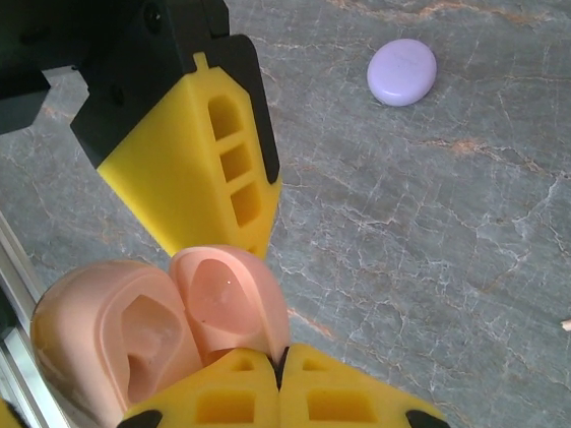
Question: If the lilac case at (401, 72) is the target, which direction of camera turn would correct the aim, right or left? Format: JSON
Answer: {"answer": "right"}

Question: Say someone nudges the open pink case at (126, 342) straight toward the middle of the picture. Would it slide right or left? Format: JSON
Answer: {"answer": "right"}

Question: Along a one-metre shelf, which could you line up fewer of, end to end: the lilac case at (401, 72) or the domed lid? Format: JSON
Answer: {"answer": "the lilac case"}

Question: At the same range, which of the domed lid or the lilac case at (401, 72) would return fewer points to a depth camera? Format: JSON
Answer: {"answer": "the domed lid"}

